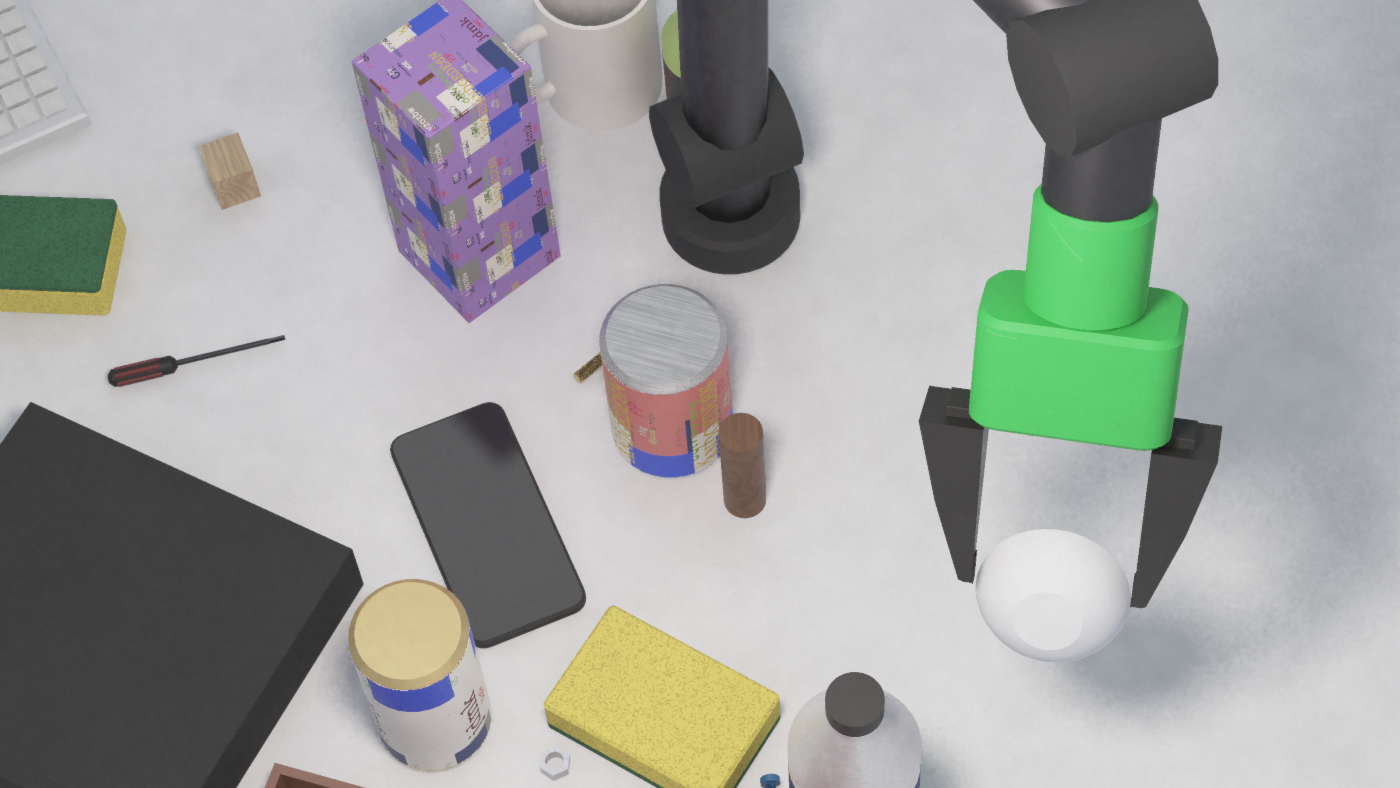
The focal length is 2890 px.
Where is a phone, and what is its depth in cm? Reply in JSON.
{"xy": [488, 524], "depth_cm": 172.0}
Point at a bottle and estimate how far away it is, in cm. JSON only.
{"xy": [854, 738], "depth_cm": 146.1}
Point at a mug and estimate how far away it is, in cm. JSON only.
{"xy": [596, 59], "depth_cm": 180.1}
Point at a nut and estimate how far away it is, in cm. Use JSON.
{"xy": [553, 754], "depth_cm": 164.9}
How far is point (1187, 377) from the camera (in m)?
1.758
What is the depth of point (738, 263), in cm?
179.4
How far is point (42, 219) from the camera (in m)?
1.811
